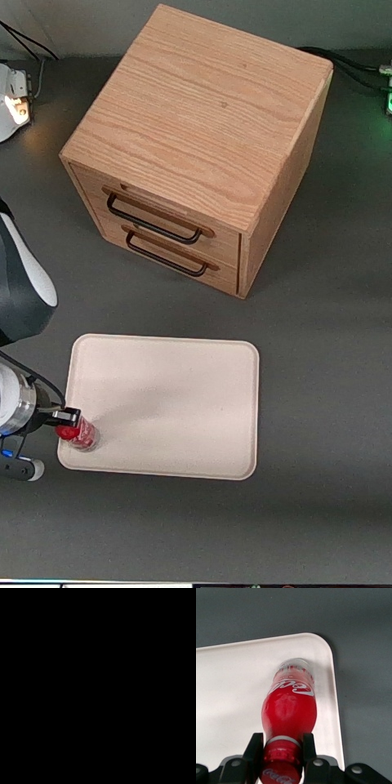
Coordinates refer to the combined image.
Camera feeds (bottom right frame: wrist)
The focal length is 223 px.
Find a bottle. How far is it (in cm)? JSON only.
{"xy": [289, 710], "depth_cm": 16.9}
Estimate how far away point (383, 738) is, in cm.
31.2
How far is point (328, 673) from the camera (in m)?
0.301
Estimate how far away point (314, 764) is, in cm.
10.7
